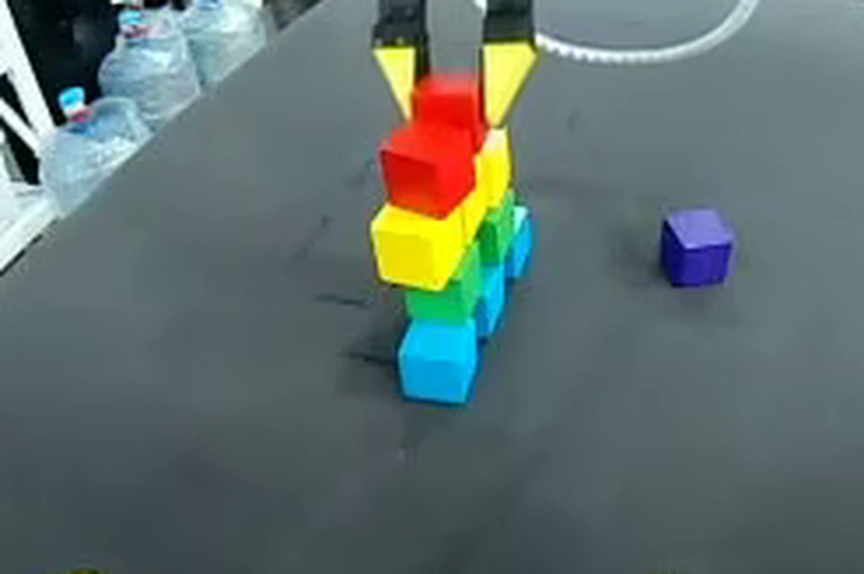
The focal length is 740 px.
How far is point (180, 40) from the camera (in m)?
1.895
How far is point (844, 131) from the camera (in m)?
0.480
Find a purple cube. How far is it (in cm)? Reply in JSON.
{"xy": [697, 236], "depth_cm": 37.2}
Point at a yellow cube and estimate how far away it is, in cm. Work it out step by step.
Pixel: (418, 250)
Edges: (374, 255), (470, 237)
Apparent span = √((470 - 374)² + (255 - 237)²) = 98 px
Physical span ≈ 4.5 cm
Distance from the camera = focal length × physical span / apparent span = 740 × 4.5 / 98 = 34.0 cm
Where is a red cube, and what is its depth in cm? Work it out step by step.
Pixel: (425, 162)
Edges: (383, 168), (473, 168)
Apparent span = 473 - 383 = 90 px
Physical span ≈ 3.9 cm
Distance from the camera = focal length × physical span / apparent span = 740 × 3.9 / 90 = 32.1 cm
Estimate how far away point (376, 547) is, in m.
0.305
